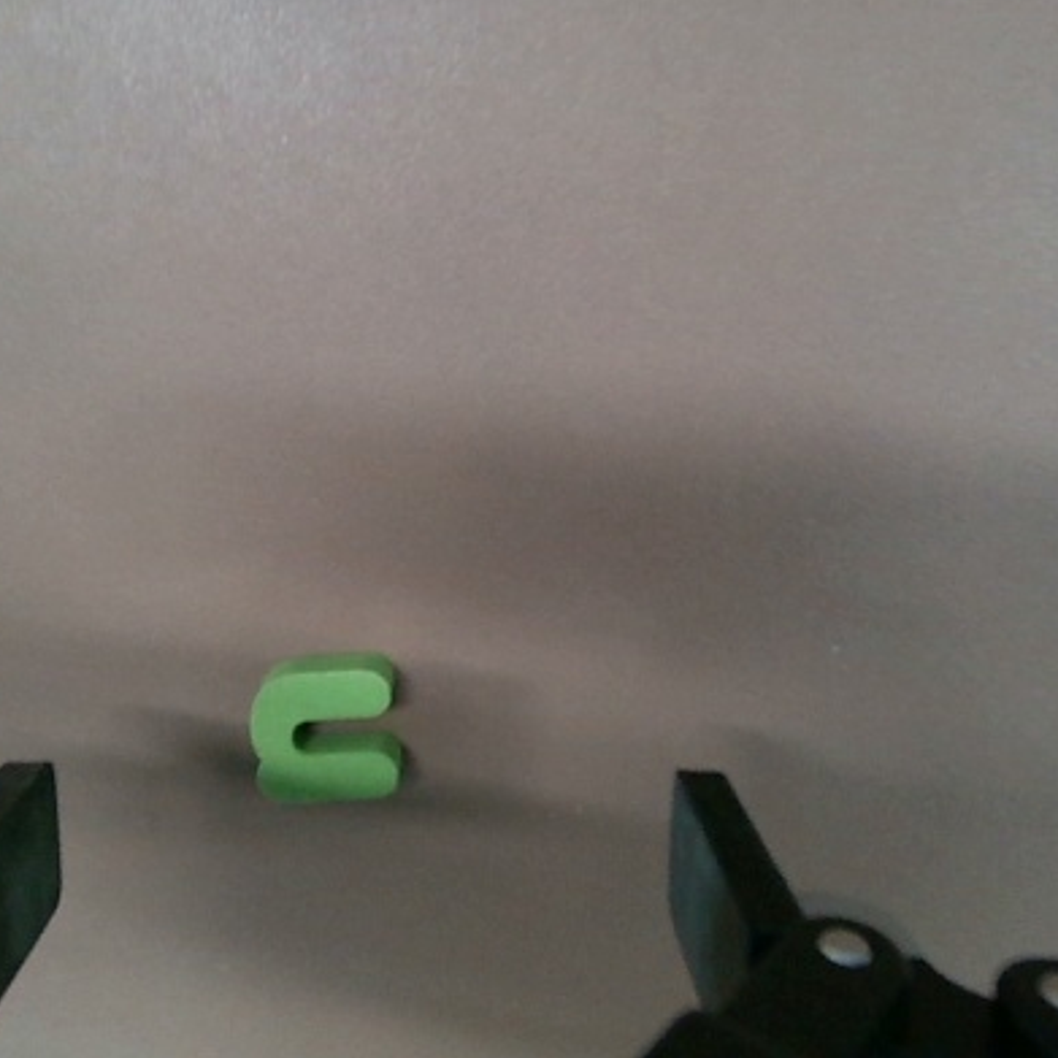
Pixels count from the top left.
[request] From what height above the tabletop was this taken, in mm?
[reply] 171 millimeters
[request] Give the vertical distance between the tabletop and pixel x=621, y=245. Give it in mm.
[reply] 0 millimeters
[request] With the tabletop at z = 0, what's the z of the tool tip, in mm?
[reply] 19 millimeters
